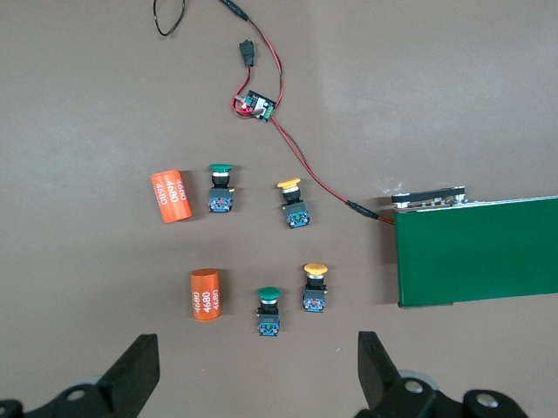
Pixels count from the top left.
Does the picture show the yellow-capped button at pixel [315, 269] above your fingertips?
yes
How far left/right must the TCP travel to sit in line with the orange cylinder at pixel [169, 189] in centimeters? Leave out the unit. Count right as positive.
-16.9
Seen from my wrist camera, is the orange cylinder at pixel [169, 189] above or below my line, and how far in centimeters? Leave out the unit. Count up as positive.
+6.6
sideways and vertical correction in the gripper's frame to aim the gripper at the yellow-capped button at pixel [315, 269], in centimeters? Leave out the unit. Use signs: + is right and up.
(+6.5, -6.8)
